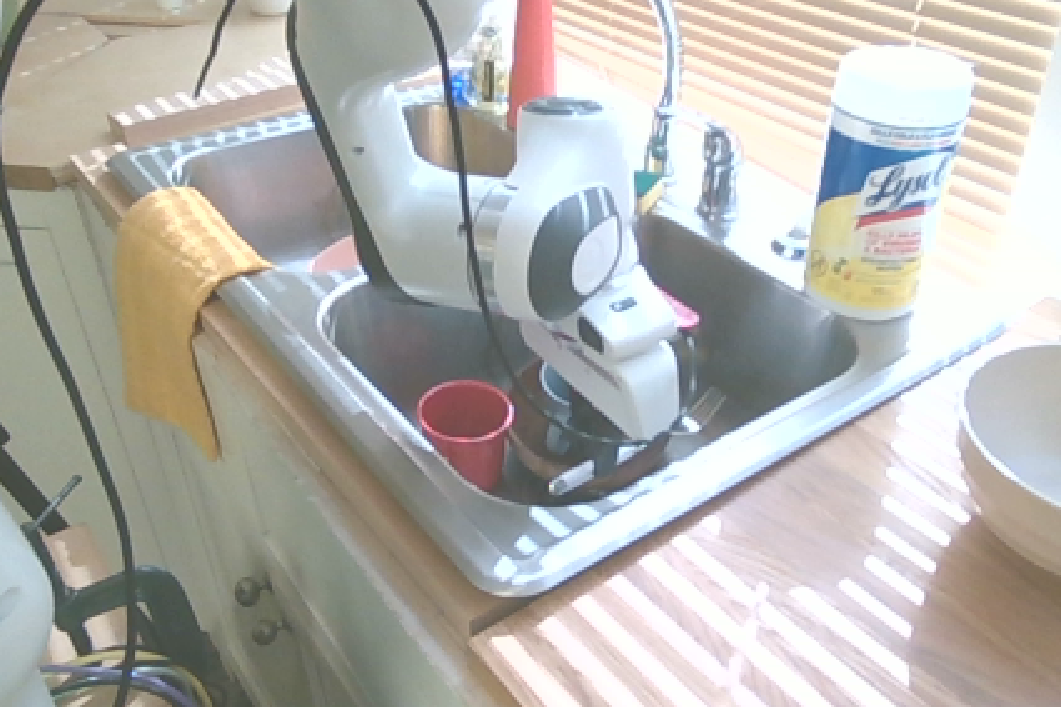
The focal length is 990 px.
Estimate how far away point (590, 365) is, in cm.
80.0
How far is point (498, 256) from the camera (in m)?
0.64
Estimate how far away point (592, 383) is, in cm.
80.8
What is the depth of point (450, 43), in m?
0.50
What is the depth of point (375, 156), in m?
0.63
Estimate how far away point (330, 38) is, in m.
0.51
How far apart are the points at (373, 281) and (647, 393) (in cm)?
22.0
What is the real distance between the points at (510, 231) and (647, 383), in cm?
17.5
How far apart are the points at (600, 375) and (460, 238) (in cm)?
19.1
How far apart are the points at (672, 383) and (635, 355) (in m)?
0.04
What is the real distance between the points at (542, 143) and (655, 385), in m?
0.20
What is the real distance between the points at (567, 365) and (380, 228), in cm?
23.3
